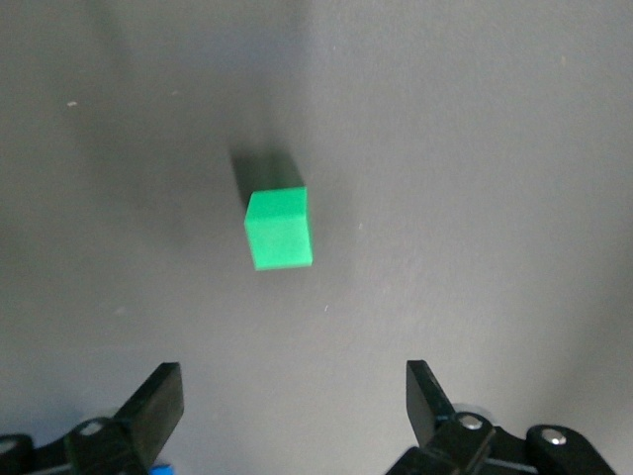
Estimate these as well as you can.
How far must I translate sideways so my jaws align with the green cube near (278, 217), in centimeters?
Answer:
Left 1.3 cm.
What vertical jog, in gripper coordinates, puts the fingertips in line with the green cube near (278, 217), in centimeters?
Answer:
Up 7.1 cm.
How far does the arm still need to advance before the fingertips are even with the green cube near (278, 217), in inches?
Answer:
2.3 in.
